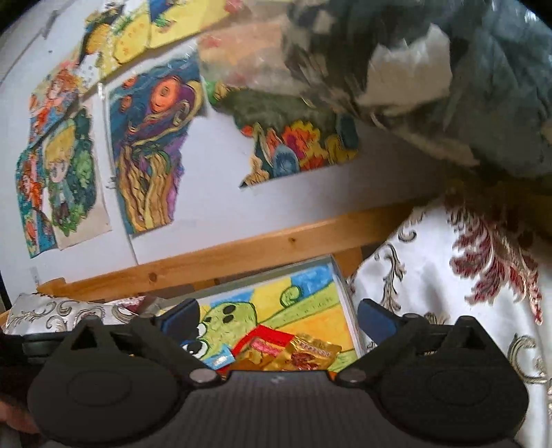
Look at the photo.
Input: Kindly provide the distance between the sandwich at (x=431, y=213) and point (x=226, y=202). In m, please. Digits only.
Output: Not in the image.
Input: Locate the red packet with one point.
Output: (x=269, y=336)
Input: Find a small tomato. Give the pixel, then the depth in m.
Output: Small tomato not found.
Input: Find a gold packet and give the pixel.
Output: (x=311, y=352)
